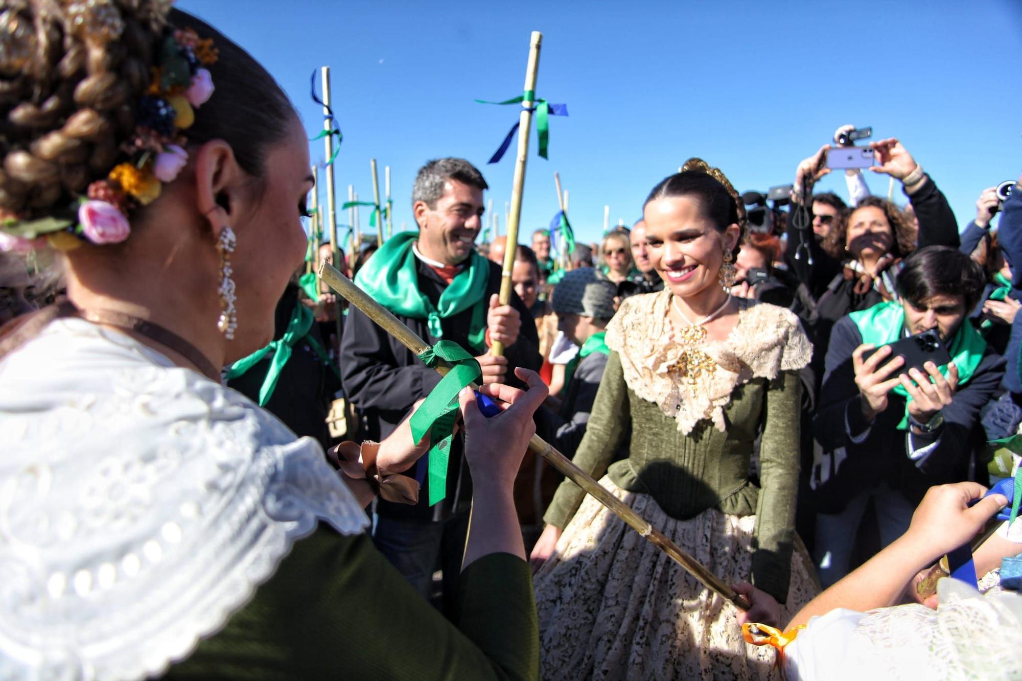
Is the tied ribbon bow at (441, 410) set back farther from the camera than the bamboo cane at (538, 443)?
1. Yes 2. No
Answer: 2
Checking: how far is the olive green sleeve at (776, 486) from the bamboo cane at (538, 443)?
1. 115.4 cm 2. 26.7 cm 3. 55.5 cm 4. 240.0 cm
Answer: 3
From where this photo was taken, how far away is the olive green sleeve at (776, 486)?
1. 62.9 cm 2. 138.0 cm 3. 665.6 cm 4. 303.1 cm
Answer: 2
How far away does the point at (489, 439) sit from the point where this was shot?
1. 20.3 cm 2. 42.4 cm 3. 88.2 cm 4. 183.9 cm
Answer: 3
